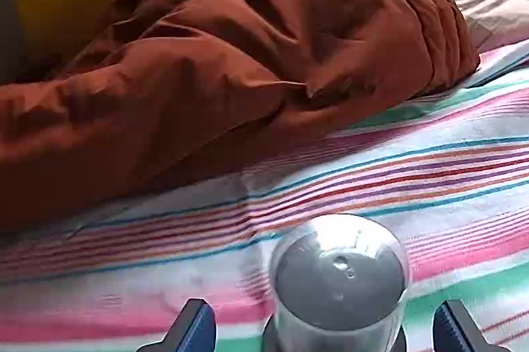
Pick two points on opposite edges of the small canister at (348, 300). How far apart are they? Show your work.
Real span ≈ 3.5 cm
Opposite edges: (276, 300), (403, 300)
Span in pixels = 403 − 276 = 127 px
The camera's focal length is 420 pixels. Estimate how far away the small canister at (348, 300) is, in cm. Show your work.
Depth = focal length × real span ÷ span in pixels = 420 × 3.5 ÷ 127 = 11.6 cm
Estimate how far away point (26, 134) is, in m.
0.174
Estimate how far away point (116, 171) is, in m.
0.195
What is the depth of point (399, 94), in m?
0.252
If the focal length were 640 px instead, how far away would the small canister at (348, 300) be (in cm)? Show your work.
Depth = focal length × real span ÷ span in pixels = 640 × 3.5 ÷ 127 = 17.6 cm
